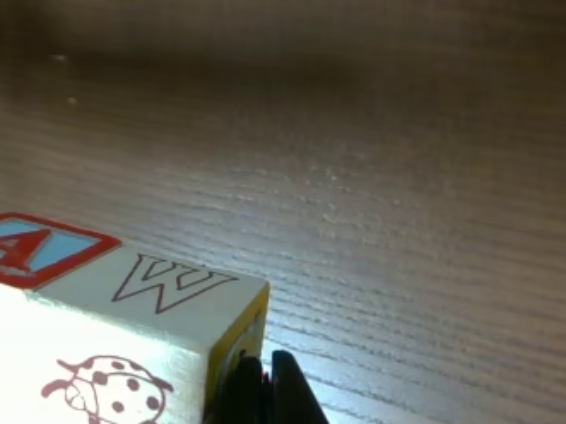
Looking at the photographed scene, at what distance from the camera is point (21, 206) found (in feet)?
0.72

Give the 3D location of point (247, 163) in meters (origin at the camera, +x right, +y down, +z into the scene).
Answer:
(-0.013, -0.018, 0.200)

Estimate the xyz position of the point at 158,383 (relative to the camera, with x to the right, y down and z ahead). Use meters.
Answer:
(-0.019, 0.026, 0.083)

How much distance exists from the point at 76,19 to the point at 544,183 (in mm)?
178

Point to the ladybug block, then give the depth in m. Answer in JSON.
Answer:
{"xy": [101, 388], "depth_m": 0.085}

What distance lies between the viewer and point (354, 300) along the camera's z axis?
19.7 centimetres

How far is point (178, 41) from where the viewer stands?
201 mm

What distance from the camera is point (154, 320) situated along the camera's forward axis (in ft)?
0.28

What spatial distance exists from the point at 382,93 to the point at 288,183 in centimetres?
4.5

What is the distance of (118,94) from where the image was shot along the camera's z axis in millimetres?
207

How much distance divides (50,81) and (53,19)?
2.4cm

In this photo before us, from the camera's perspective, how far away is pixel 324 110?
193mm

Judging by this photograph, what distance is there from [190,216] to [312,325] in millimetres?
60

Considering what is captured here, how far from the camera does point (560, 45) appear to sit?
6.98 inches

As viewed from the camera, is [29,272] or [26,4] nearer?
[29,272]

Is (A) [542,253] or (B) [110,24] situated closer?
(A) [542,253]

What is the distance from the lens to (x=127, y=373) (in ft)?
0.28
